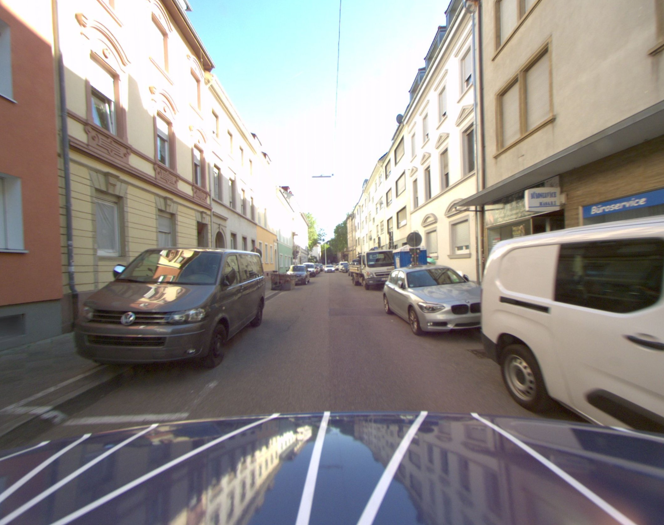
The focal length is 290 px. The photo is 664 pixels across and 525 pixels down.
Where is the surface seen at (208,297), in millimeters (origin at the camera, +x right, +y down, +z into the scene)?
(-1911, 535, 4368)

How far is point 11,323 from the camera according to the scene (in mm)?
5093

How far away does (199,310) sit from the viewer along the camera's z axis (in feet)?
13.3

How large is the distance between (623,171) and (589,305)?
4.40m

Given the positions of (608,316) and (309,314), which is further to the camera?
(309,314)

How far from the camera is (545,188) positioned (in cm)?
798

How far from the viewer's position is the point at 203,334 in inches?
158

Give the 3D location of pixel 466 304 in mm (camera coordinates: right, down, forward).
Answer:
(2555, 806, 5522)

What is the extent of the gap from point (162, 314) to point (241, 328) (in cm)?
216

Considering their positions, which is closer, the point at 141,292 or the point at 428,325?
the point at 141,292

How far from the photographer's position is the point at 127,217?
27.2ft

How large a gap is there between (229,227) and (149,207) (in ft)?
24.3

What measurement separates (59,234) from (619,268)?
9.01 metres

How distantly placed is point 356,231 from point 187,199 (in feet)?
173

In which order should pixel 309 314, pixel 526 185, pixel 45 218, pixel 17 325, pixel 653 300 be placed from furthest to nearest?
1. pixel 309 314
2. pixel 526 185
3. pixel 45 218
4. pixel 17 325
5. pixel 653 300

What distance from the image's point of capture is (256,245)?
2291 centimetres

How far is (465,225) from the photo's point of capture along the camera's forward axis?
13326 mm

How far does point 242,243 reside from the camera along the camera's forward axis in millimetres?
19337

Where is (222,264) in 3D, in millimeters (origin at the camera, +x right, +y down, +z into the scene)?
(-1973, 43, 5105)

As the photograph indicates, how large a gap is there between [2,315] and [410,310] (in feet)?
24.8

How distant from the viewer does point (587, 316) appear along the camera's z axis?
132 inches

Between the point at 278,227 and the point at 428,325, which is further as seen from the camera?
the point at 278,227

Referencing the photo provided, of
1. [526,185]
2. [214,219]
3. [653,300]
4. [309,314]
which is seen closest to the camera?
[653,300]
